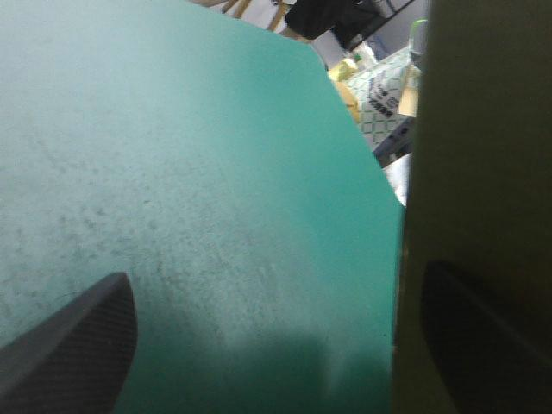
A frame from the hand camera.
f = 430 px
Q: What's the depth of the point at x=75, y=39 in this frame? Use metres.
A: 0.443 metres
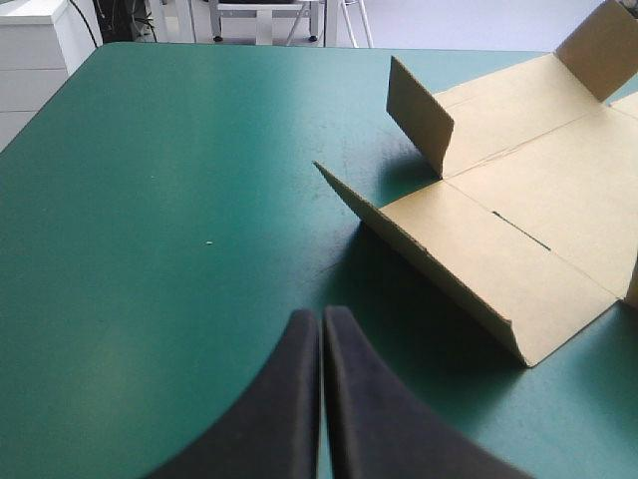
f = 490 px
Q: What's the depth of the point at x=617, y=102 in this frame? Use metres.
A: 0.591 metres
